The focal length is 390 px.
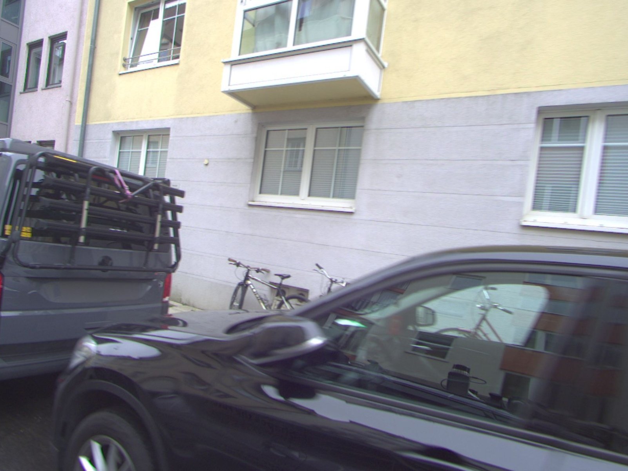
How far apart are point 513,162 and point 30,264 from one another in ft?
15.8

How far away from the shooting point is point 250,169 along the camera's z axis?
6358 millimetres

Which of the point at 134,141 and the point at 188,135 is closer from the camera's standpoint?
the point at 188,135

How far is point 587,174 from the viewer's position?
437cm

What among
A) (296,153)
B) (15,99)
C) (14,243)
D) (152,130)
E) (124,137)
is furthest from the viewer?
(15,99)

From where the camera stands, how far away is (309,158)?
6.01 m

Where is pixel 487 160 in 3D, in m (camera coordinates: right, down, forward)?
(2.04, -0.85, 4.70)

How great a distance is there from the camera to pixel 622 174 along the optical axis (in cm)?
422

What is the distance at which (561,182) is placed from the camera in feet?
14.7

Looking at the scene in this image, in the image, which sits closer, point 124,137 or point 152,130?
point 152,130

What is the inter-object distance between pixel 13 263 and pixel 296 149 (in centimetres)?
424

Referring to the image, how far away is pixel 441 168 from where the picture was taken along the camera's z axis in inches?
194

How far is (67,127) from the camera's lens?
9.11 m

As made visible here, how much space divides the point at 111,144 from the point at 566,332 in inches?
348

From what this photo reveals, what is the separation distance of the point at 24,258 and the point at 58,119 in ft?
27.9

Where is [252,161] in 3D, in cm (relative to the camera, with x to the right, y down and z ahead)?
(-103, -118, 637)

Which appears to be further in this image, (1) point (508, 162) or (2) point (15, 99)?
(2) point (15, 99)

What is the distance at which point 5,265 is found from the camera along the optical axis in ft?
8.38

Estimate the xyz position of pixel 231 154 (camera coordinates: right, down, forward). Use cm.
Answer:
(-142, -132, 659)

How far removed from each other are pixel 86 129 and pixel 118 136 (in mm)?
975

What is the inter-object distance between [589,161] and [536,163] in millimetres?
485

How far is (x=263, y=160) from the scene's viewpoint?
21.1ft

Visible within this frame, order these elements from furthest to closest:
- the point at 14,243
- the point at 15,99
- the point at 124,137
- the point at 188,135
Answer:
the point at 15,99
the point at 124,137
the point at 188,135
the point at 14,243
